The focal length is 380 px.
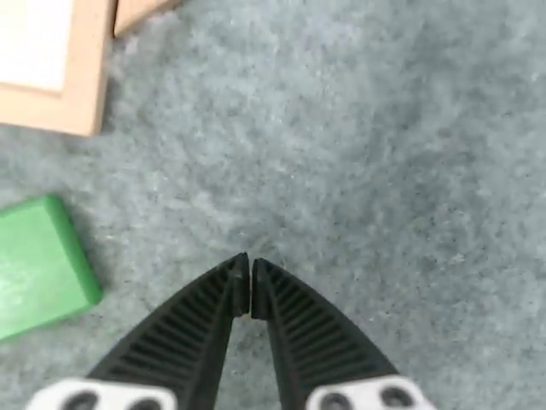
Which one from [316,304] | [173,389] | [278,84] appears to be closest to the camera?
[173,389]

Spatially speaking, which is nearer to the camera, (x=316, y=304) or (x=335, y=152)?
(x=316, y=304)

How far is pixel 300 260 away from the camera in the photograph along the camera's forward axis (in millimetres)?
130

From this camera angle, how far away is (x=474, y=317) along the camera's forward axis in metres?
0.142

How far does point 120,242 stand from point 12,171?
0.037 meters

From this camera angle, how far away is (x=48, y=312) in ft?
0.361

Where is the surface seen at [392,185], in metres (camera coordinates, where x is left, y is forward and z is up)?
(-0.039, 0.133, 0.007)

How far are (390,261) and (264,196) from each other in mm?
50

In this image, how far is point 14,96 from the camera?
104mm

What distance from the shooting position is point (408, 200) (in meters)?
0.134

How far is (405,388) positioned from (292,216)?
6.5 cm

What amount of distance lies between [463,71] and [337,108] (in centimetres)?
4.7

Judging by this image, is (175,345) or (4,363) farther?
(4,363)

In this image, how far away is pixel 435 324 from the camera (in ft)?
0.459

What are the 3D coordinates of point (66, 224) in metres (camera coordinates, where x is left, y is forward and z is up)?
(0.063, 0.113, -0.005)

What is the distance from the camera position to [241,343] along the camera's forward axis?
0.423 feet

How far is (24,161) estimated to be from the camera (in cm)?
11.5

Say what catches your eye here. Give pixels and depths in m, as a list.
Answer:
- green square (38,265): 0.109 m
